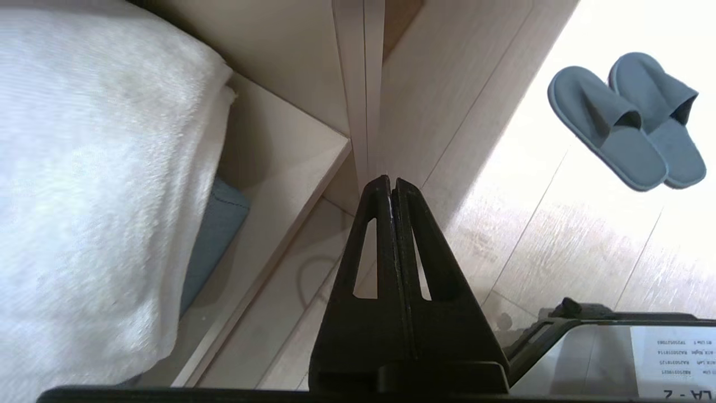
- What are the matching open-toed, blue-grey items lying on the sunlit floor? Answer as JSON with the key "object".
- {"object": "slippers"}
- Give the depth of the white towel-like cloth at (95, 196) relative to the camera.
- 13.0 cm.
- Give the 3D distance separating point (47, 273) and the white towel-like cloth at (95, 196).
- 3.1 cm.
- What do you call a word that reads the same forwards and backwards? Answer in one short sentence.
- It is called a palindrome.
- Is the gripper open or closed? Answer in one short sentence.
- The gripper is closed.
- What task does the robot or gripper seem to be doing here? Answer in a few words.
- Handling household items, possibly tidying up
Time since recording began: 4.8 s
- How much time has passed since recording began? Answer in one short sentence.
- 4.8 seconds have passed since recording began.
